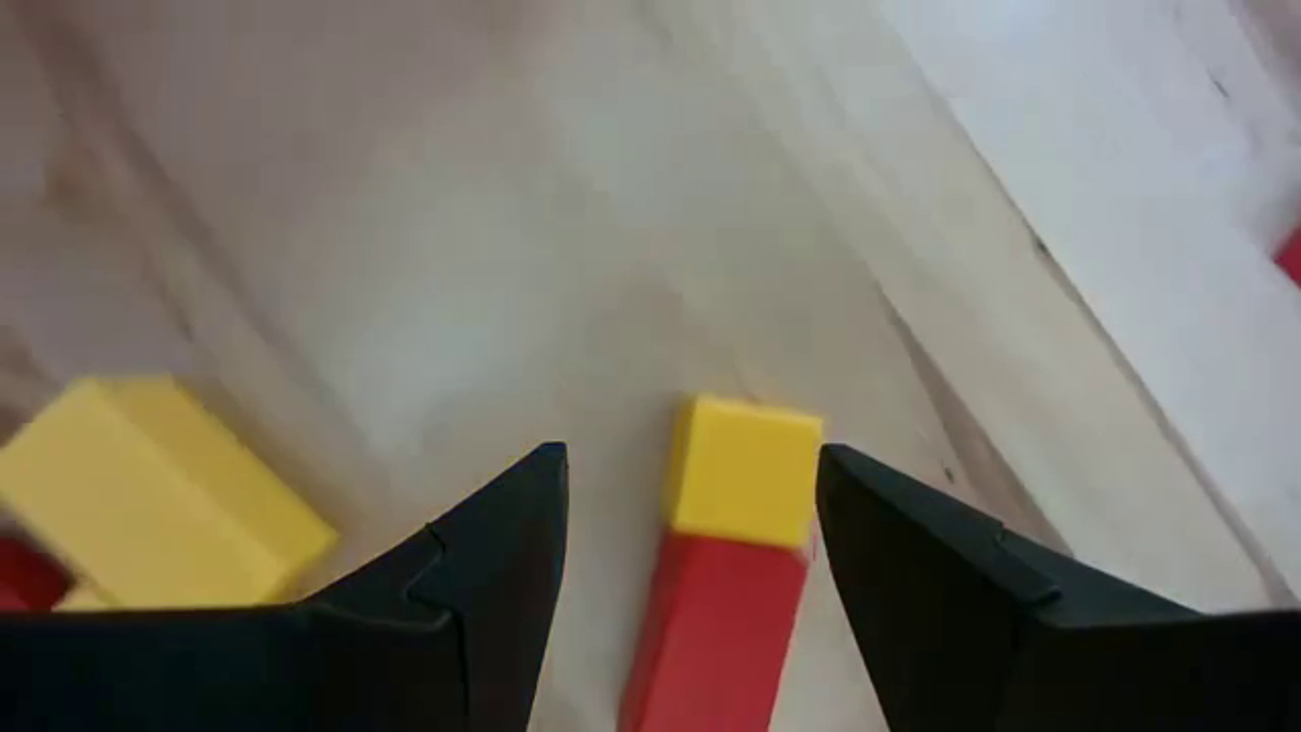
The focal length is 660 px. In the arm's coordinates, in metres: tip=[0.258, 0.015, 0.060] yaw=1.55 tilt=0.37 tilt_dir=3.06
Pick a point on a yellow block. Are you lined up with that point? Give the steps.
Yellow block: at (747, 472)
Spot straight below the gripper: (686, 445)
Offset right in the picture ≈ 0.014 m
Offset up in the picture ≈ -0.007 m
Picture right, in the arm's axes = (cos(yaw), sin(yaw)) = (cos(1.55), sin(1.55)) = (0.021, 1.000)
Picture up, in the arm's axes = (-sin(yaw), cos(yaw)) = (-1.000, 0.021)
Move = offset right × picture right + offset up × picture up = 0.014 × (0.021, 1.000) + (-0.007) × (-1.000, 0.021) = (0.007, 0.014) m
Target = tip + move = (0.258, 0.015) + (0.007, 0.014) = (0.265, 0.029) m
Length of the move = √(0.007² + 0.014²) = 0.016 m
Lined up (within 0.02 m)? 0.016 < 0.02, so yes
